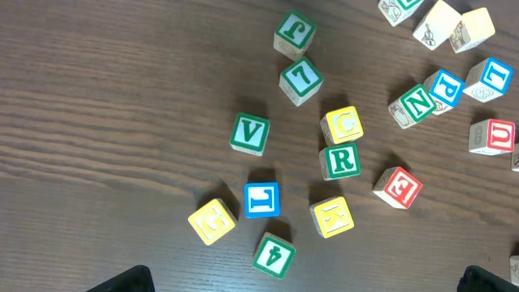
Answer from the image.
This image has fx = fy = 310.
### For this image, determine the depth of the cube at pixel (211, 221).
Looks like 271 mm.

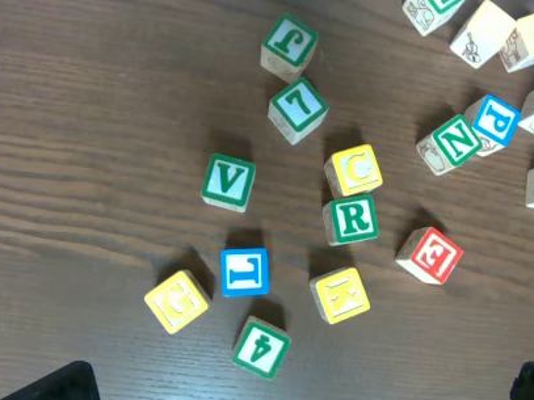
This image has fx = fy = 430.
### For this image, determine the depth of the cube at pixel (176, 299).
Looks like 271 mm.

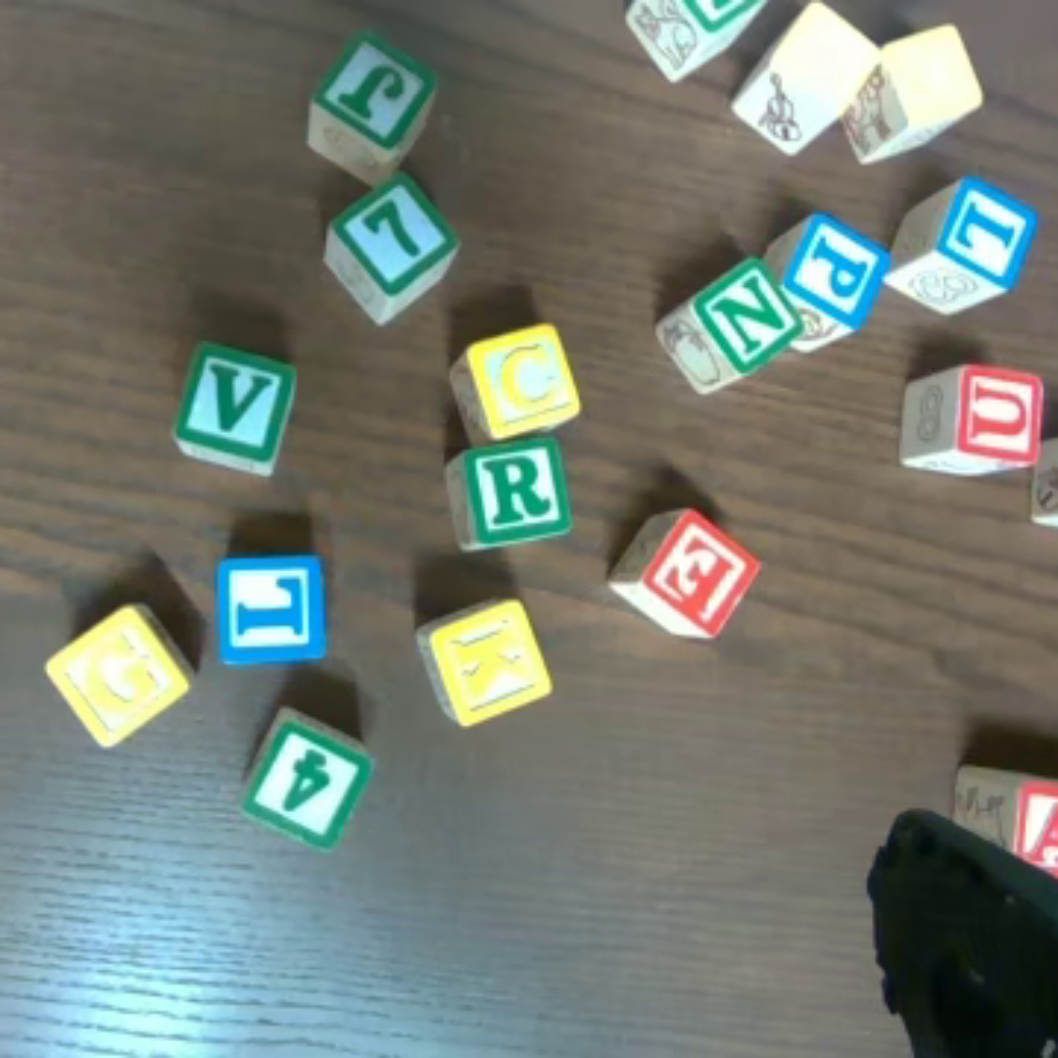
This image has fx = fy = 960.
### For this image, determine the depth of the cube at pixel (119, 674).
Looks like 271 mm.

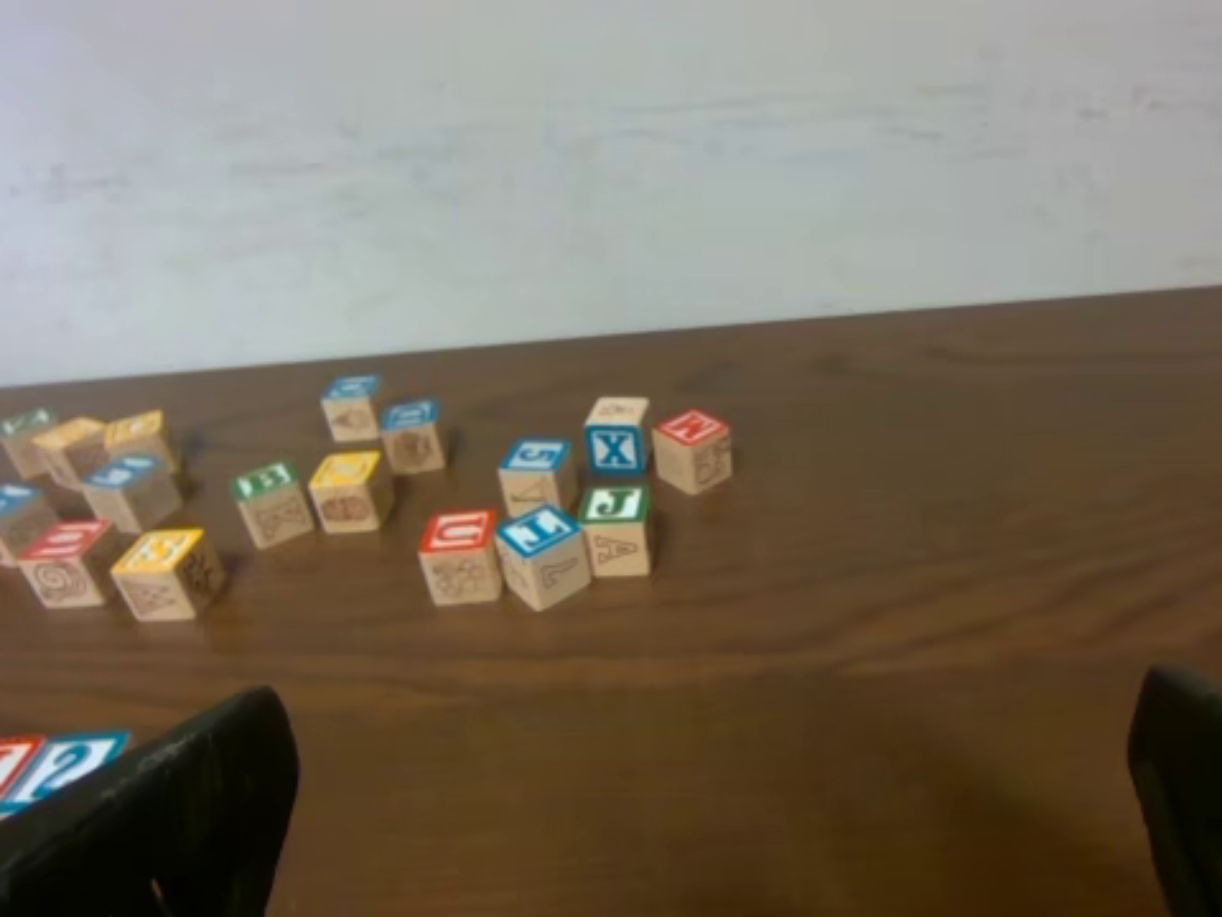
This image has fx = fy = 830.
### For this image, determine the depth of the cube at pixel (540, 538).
Looks like 356 mm.

